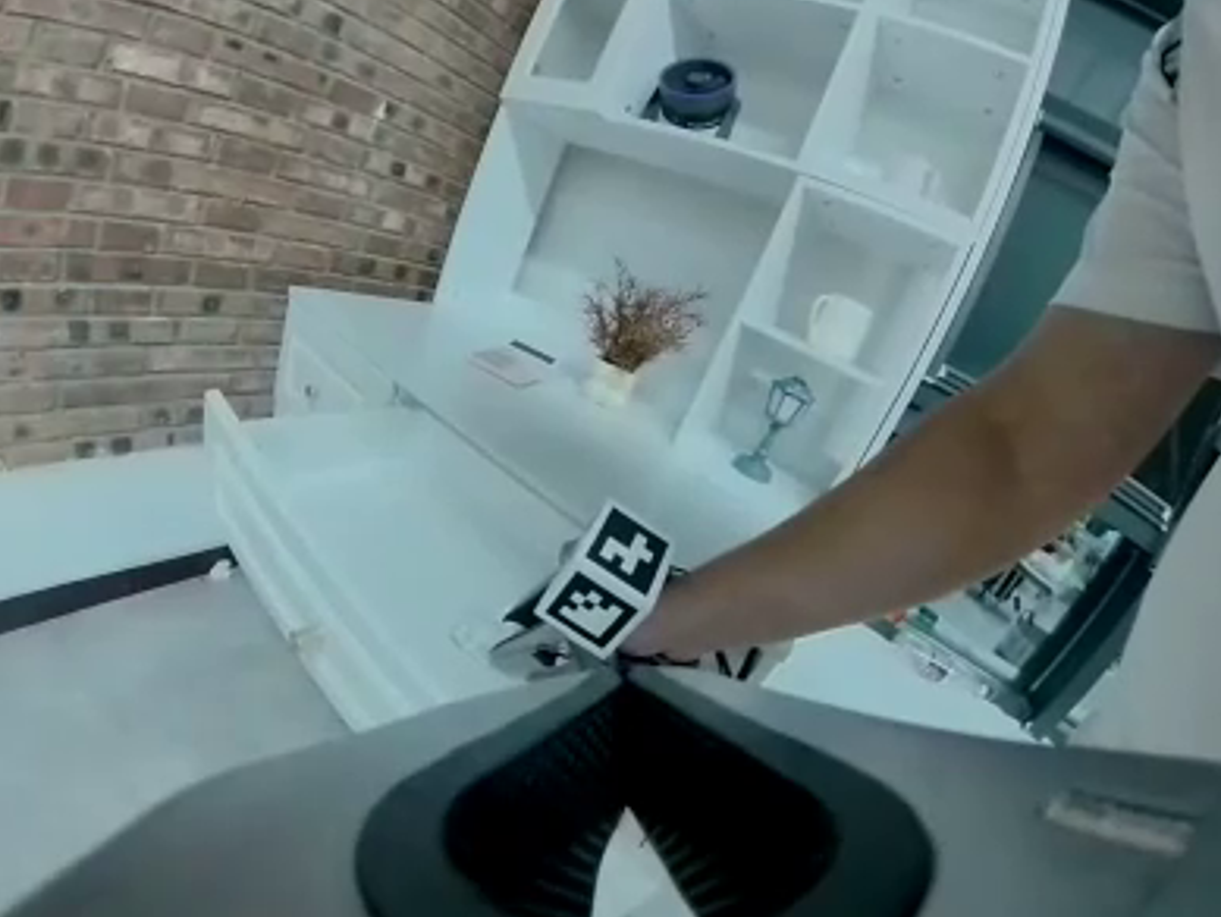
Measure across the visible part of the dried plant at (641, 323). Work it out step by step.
True size ≈ 19.9 cm
Endpoints: (585, 304), (689, 341)
Apparent size = √((689 - 585)² + (341 - 304)²) = 110 px
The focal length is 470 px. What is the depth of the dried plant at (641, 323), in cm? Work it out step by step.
Depth = focal length · true size / apparent size = 470 · 19.9 / 110 = 85.0 cm
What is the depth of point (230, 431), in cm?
40.7
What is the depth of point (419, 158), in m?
0.993
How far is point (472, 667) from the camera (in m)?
0.416
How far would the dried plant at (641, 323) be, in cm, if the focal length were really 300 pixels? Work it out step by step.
Depth = focal length · true size / apparent size = 300 · 19.9 / 110 = 54.3 cm
